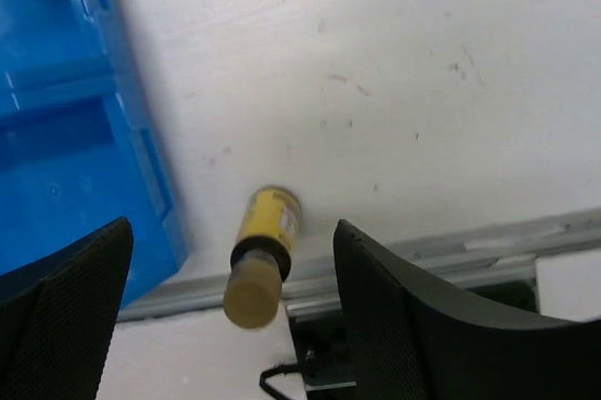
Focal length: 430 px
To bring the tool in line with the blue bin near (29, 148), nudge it left.
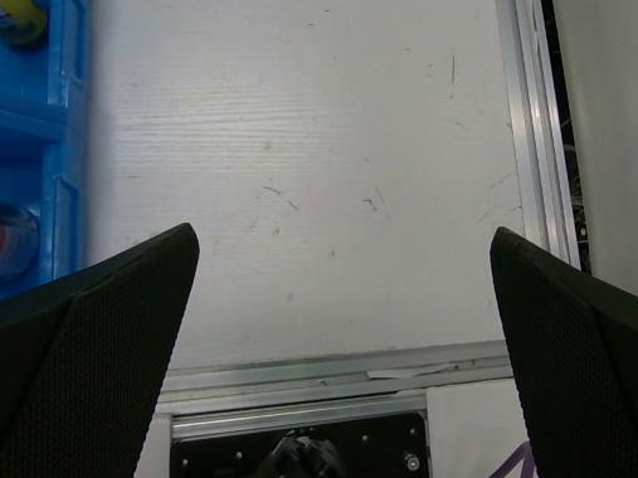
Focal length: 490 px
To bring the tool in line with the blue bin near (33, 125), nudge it left.
